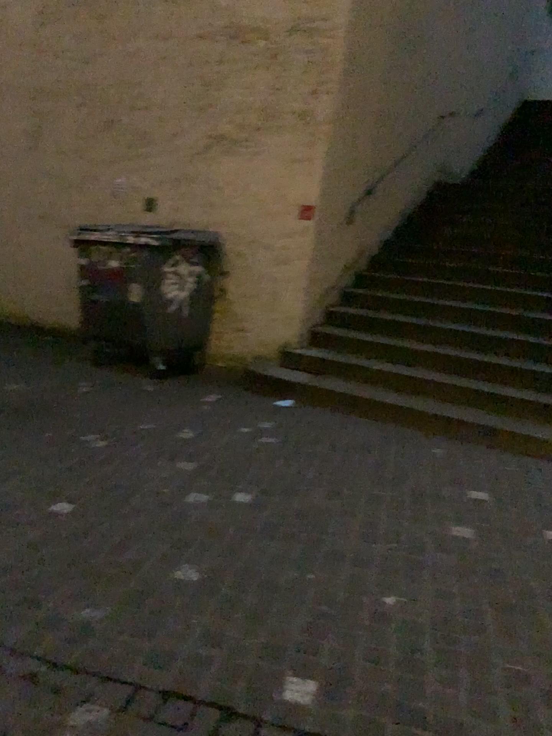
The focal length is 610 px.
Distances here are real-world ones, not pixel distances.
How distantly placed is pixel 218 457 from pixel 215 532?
0.91 metres

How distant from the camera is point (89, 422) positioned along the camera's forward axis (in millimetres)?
4117

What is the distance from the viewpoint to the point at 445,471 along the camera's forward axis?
369 cm

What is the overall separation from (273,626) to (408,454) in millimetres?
1978

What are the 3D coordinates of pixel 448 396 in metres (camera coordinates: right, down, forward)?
(1.32, 0.28, 4.67)

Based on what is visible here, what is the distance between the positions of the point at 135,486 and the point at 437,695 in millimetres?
1853

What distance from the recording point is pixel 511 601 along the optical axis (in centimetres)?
244

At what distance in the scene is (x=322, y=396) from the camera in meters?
4.84

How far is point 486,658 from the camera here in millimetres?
2104

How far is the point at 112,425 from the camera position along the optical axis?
4098mm

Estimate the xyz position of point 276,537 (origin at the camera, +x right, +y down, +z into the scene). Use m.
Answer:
(0.00, 0.82, 2.82)

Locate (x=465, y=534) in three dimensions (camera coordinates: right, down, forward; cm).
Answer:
(92, 84, 294)

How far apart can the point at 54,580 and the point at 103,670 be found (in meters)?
0.55

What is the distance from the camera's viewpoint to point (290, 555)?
2.68m

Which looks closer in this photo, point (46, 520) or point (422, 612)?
point (422, 612)

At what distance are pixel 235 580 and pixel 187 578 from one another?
197 mm

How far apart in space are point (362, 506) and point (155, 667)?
1.49 m

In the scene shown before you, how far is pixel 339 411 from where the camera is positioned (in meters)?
4.68

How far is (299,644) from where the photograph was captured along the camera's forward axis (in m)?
2.12
